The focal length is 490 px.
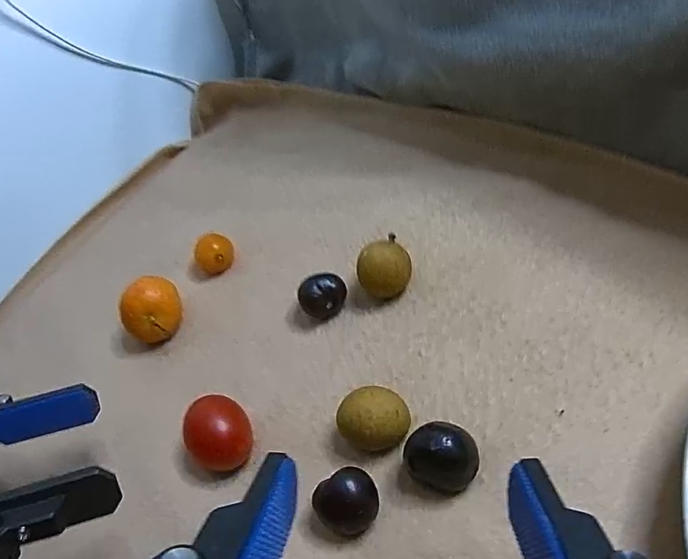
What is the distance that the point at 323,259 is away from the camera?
263 millimetres

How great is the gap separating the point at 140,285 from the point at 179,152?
20.7 cm

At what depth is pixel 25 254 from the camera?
1.164 feet

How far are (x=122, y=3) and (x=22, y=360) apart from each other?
0.293 m

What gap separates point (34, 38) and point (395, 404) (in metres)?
0.379

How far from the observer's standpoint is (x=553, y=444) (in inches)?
6.23

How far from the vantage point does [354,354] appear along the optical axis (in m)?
0.214

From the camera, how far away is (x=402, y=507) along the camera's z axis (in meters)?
0.161

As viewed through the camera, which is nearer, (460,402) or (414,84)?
(460,402)

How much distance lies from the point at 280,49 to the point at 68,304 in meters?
0.265

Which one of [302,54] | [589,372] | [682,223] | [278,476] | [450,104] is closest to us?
[278,476]

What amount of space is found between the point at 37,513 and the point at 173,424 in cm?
10.2

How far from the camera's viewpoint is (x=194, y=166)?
1.273ft

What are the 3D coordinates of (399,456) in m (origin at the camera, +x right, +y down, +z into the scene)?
(0.020, 0.067, 0.176)

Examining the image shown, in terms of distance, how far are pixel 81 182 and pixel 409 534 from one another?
1.241ft

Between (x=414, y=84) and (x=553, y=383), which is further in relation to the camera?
(x=414, y=84)

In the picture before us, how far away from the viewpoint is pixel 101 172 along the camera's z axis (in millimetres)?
383

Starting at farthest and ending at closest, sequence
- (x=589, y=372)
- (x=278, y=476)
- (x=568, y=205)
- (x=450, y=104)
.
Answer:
(x=450, y=104), (x=568, y=205), (x=589, y=372), (x=278, y=476)

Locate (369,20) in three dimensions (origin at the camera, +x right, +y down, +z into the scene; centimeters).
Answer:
(1.2, -17.5, 29.3)

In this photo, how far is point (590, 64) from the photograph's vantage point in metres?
0.190

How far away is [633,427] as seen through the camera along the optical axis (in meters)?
0.151

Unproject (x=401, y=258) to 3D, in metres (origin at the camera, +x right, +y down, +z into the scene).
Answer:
(0.026, -0.010, 0.222)

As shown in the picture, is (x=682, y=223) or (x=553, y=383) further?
(x=682, y=223)
